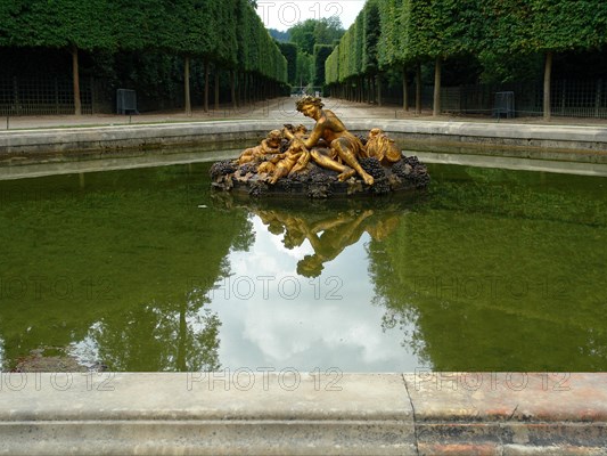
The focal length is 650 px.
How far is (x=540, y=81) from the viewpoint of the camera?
94.8ft

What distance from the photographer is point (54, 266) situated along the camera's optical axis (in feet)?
20.6

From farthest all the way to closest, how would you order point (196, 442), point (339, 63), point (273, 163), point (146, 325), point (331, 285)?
point (339, 63) > point (273, 163) > point (331, 285) > point (146, 325) > point (196, 442)

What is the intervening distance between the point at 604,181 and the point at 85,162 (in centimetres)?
1104

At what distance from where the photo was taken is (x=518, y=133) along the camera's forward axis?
18.2 m

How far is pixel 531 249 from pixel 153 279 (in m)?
3.93

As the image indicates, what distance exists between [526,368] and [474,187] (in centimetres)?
754

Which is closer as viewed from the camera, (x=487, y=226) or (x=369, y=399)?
(x=369, y=399)

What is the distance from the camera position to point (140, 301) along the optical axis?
5232 millimetres

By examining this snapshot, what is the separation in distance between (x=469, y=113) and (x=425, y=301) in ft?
89.1

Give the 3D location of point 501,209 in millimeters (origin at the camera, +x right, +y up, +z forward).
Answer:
(2796, 265, 9202)

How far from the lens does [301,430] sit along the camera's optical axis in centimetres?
275

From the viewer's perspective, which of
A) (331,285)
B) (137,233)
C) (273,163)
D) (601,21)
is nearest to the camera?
(331,285)

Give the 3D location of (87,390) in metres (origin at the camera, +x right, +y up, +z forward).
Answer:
(-0.99, -0.75, 2.98)

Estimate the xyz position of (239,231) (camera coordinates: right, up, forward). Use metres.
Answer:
(-0.78, -0.05, 7.97)

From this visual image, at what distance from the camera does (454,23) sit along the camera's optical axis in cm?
2495

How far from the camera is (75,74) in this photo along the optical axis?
82.0ft

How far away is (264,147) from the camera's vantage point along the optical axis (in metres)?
11.5

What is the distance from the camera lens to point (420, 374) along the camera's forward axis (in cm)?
316

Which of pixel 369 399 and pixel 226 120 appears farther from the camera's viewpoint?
pixel 226 120

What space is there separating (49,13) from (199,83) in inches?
706

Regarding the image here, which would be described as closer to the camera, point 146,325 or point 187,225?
point 146,325

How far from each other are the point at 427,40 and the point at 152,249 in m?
21.5
